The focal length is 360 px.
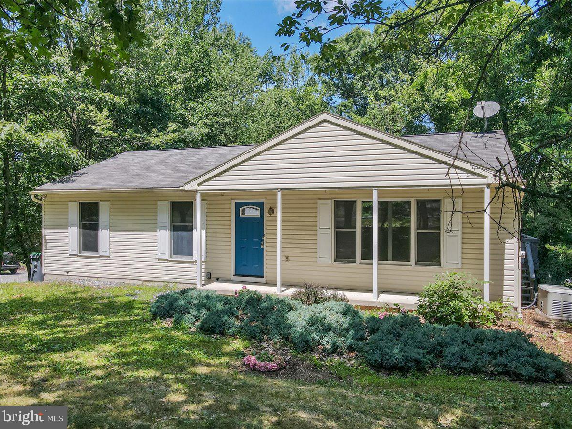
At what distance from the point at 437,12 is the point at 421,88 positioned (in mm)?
17971

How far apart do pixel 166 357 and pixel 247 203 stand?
5495 mm

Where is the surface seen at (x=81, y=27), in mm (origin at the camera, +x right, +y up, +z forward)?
(-8958, 8189, 15710)

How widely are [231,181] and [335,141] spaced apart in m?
2.70

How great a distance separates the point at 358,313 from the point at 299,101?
2035 centimetres

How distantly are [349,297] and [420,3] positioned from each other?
5955 mm

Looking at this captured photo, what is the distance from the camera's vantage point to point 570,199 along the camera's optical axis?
300cm

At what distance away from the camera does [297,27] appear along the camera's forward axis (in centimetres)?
429

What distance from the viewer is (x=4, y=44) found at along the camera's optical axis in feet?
11.6

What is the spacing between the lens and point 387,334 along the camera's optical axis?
17.7 ft

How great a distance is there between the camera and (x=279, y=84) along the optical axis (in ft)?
92.8

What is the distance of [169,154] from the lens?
13.2m

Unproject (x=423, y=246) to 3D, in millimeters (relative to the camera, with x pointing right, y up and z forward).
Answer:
(3270, -763, 8544)

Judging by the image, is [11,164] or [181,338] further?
[11,164]

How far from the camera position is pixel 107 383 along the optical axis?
413 cm

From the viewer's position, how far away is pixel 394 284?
8709 millimetres

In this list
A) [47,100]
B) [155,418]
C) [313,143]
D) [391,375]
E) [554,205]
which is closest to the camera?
[155,418]

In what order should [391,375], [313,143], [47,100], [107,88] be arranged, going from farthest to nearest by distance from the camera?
[107,88], [47,100], [313,143], [391,375]

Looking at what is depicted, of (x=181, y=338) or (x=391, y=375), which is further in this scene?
(x=181, y=338)

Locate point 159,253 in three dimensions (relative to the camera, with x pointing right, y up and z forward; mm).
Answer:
(-3662, -1121, 10378)

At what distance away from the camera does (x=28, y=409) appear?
11.1 ft

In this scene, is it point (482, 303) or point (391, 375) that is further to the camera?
point (482, 303)

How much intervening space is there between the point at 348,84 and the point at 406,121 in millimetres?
6404
